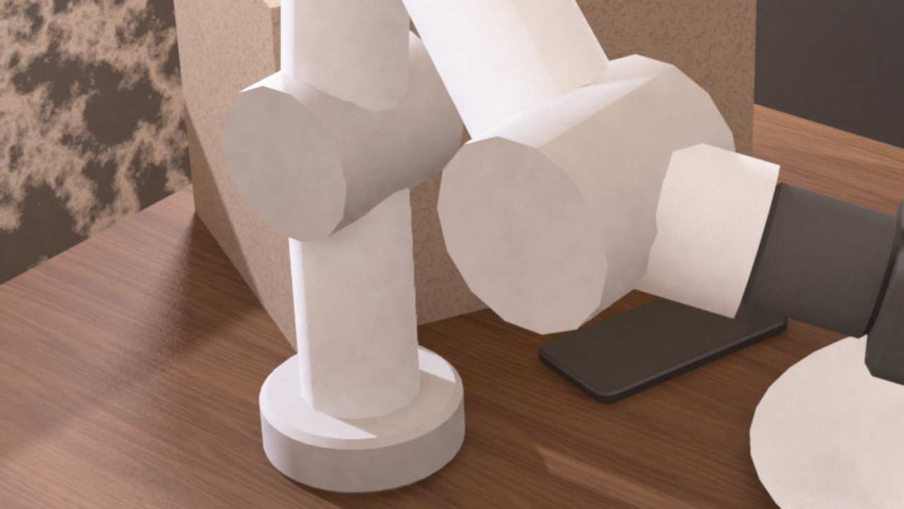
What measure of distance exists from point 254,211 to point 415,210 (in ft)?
0.593

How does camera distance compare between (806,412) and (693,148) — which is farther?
(806,412)

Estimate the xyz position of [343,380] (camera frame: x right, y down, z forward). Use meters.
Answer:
(-0.057, 0.067, 1.286)

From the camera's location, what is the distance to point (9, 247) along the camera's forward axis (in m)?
1.730

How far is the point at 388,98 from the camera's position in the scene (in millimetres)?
1213

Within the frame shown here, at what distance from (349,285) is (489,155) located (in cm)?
31.9

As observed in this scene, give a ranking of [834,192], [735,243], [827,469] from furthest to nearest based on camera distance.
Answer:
[834,192] → [827,469] → [735,243]

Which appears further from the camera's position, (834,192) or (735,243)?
(834,192)

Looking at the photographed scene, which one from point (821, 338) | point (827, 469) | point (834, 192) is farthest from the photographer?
point (834, 192)

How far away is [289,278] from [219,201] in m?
0.133

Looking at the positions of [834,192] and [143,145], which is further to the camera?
[143,145]

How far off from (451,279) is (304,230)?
0.747 ft

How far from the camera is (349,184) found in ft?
3.925

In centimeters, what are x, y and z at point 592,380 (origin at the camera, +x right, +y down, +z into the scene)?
(7.9, 7.1, 137.1)

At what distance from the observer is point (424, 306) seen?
144.3cm

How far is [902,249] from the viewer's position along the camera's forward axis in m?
0.954

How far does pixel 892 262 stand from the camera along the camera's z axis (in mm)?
955

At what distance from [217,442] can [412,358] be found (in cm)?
12.7

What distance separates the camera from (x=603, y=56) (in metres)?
1.007

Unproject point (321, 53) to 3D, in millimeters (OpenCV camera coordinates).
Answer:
(-64, -98, 1191)

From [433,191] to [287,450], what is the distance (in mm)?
196

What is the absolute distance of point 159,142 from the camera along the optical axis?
1819 mm

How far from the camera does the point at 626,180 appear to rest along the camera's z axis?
942 mm
